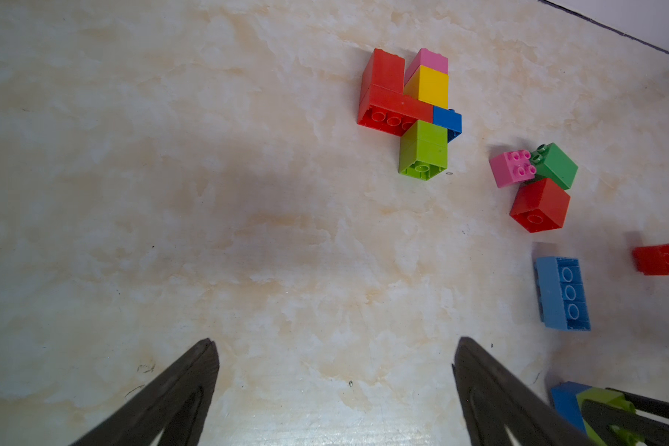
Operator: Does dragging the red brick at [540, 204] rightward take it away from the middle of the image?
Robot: yes
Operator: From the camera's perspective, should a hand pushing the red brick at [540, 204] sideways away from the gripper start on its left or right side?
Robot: left
